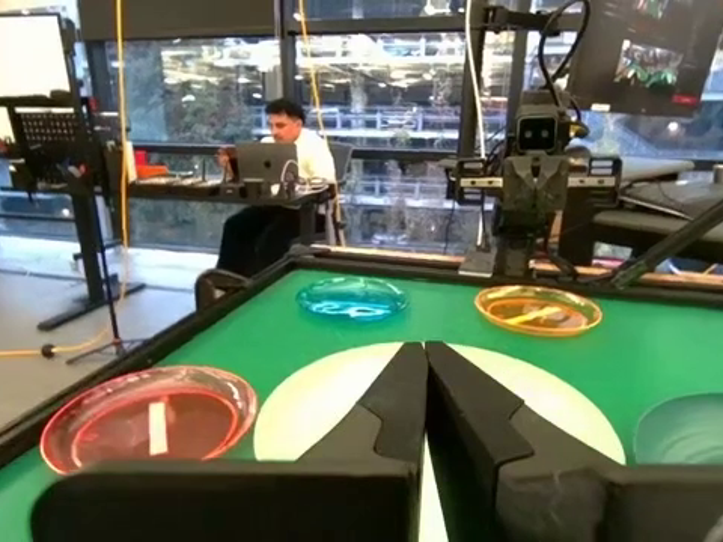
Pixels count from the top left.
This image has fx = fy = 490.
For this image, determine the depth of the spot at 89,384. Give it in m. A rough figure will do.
The spot at 89,384 is at a depth of 0.45 meters.
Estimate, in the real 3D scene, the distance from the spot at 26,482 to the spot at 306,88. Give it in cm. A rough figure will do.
The distance from the spot at 26,482 to the spot at 306,88 is 325 centimeters.
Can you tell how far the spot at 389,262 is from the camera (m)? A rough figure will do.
From the viewpoint of this photo, the spot at 389,262 is 0.86 meters away.
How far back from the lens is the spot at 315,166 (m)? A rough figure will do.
The spot at 315,166 appears at a camera distance of 2.65 meters.
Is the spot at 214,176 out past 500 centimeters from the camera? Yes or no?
no
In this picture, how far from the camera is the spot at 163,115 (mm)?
Seen from the camera, the spot at 163,115 lies at a depth of 3450 millimeters.
